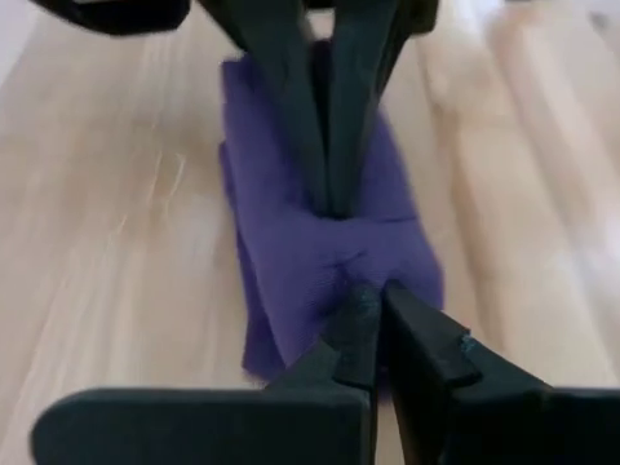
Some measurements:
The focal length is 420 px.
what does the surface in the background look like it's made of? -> light wood
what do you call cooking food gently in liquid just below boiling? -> simmering
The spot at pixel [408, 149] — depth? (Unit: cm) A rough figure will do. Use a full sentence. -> In this image, the depth of the spot at pixel [408, 149] is roughly 19 cm.
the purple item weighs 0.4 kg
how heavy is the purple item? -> 0.4 kg
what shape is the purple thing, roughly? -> roughly rectangular
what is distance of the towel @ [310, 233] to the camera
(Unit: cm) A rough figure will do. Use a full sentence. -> The towel @ [310, 233] sits 11 cm from the camera.
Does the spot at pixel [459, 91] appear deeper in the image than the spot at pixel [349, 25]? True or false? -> True.
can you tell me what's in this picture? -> a blurry close-up of dark gripper fingers at a folded purple cloth on a light wooden surface.
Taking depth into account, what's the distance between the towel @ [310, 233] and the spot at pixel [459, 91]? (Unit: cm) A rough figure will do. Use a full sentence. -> The distance of the towel @ [310, 233] from the spot at pixel [459, 91] is about 15 cm.
